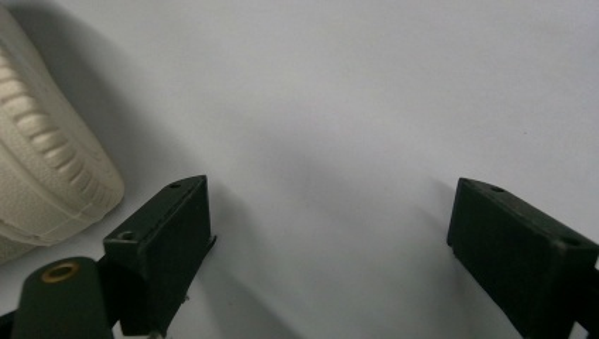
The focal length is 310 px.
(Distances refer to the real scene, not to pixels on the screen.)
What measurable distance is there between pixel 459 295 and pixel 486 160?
52 mm

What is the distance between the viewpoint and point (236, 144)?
120 mm

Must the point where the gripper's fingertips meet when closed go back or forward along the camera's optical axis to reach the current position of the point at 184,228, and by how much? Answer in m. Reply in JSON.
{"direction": "back", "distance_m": 0.039}

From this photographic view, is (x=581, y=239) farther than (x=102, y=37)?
No

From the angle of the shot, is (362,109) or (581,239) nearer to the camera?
(581,239)

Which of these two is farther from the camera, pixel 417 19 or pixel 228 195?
pixel 417 19

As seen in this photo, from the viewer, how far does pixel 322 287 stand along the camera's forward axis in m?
0.095

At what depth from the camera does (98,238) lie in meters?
0.104

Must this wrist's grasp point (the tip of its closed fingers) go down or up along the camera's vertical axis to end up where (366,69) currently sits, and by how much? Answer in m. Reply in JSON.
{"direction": "up", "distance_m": 0.051}

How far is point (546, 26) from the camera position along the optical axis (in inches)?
5.88

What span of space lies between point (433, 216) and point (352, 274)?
0.035 meters

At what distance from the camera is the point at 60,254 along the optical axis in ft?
0.337

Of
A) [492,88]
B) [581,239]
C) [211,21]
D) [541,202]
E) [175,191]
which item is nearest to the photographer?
[581,239]

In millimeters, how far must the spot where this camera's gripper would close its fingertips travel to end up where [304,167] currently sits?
10

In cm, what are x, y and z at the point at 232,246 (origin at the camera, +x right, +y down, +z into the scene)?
(-2.2, 2.6, 10.2)

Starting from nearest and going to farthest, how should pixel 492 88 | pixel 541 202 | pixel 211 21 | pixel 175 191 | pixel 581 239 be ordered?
pixel 581 239 → pixel 175 191 → pixel 541 202 → pixel 492 88 → pixel 211 21

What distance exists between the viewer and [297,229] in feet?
0.341

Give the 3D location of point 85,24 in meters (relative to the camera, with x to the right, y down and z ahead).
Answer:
(-0.107, -0.072, 0.153)

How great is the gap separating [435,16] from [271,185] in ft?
0.399

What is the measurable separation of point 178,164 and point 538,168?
5.32 inches

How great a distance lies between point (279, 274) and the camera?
0.097 meters

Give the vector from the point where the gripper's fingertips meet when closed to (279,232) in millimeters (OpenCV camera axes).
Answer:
(-16, 15, -9)

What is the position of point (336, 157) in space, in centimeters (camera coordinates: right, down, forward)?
(1.4, -0.4, 11.7)

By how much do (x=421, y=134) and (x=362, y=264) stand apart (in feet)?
0.187

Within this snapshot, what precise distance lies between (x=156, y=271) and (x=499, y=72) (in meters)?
0.153

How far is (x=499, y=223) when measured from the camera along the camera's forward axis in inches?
2.70

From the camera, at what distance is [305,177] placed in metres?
0.113
